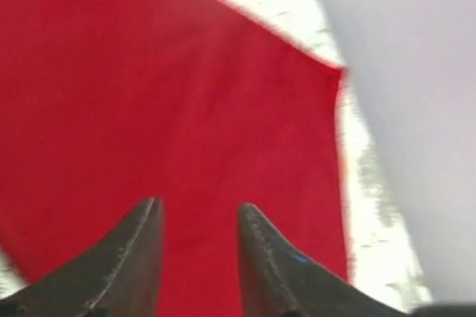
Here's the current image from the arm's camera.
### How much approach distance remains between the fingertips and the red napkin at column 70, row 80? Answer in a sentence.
The forward distance from the fingertips along the gripper's pointing direction to the red napkin at column 70, row 80 is 10.6 centimetres.

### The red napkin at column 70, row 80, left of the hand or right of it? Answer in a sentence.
Relative to the gripper, the red napkin at column 70, row 80 is on the left.

